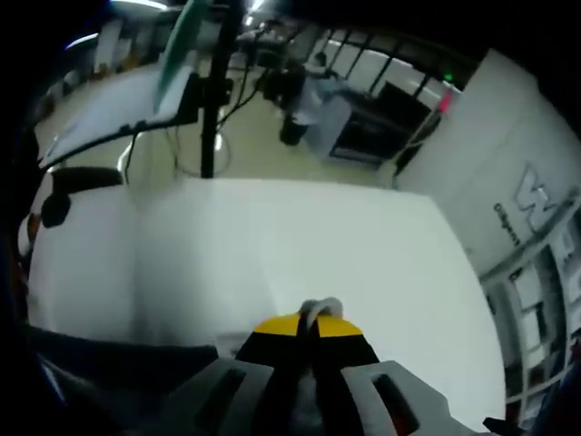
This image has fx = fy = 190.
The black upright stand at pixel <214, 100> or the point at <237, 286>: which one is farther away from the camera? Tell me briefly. The black upright stand at pixel <214, 100>, by depth.
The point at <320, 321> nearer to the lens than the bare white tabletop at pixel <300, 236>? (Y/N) Y
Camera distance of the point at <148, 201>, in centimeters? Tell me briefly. Close to 23 centimetres.
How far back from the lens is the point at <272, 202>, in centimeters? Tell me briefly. 32 centimetres.
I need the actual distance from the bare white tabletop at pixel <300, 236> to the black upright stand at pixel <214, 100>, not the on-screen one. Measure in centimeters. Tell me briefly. About 32 centimetres apart.
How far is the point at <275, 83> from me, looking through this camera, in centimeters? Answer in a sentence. It's about 232 centimetres away.
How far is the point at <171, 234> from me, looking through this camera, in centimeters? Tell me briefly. Close to 22 centimetres.
